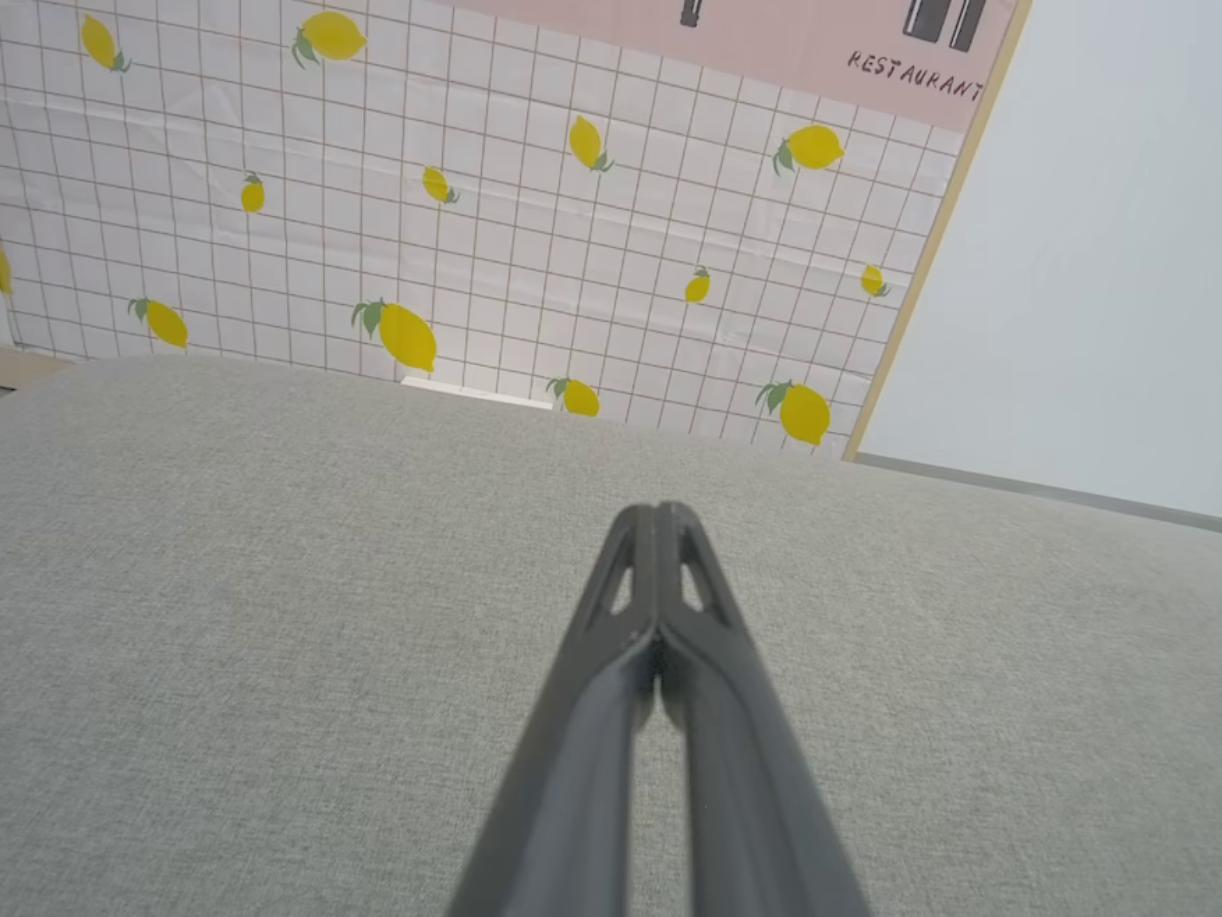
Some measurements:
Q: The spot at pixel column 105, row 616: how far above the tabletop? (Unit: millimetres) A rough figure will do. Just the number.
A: 0
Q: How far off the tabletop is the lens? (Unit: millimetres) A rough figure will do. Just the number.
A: 212
